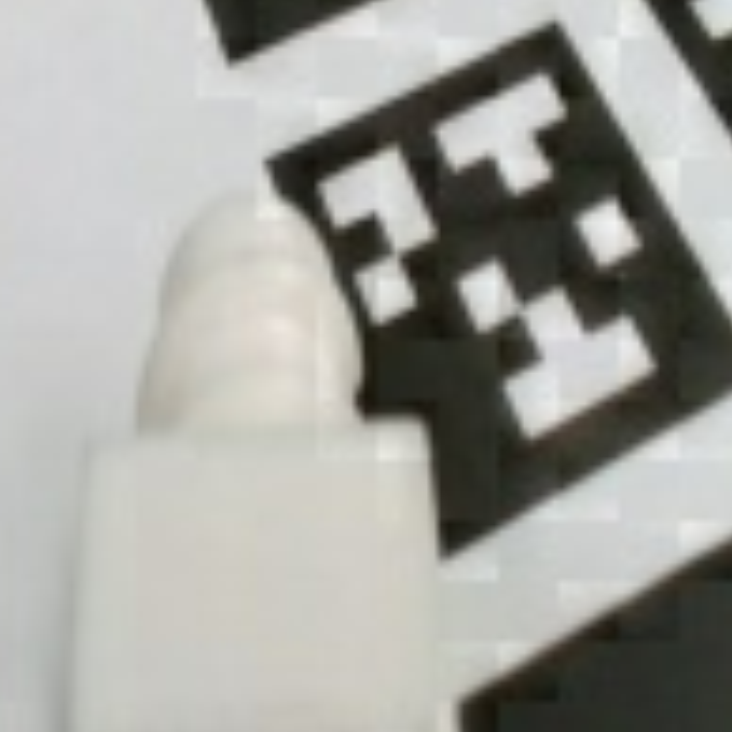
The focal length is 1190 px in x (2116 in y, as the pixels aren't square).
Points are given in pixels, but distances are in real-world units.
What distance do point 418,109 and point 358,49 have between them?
12 mm

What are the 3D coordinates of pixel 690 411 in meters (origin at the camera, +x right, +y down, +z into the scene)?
(0.040, 0.003, 0.151)

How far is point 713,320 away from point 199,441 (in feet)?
0.262

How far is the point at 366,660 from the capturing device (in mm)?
93

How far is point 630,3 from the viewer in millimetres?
188

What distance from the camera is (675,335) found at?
0.157m

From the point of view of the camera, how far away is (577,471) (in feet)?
0.479

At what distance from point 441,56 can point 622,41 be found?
2.7 cm

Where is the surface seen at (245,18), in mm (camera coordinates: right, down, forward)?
(-19, -30, 185)

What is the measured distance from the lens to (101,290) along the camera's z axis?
157 mm

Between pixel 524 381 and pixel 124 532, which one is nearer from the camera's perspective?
pixel 124 532

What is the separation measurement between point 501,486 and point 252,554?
0.053m

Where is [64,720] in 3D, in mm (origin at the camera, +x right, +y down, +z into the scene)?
(-33, 22, 127)

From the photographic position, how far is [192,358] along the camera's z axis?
0.427 ft

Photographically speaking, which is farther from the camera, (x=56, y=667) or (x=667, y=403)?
(x=667, y=403)

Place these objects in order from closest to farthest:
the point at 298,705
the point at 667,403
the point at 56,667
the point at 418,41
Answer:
the point at 298,705, the point at 56,667, the point at 667,403, the point at 418,41

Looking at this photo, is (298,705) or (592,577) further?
(592,577)

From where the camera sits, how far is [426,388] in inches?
5.95

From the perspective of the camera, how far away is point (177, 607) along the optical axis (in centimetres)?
9.5

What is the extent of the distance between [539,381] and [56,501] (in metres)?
0.061

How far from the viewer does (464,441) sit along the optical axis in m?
0.148

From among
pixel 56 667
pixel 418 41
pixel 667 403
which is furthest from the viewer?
pixel 418 41

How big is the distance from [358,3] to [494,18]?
0.021 meters
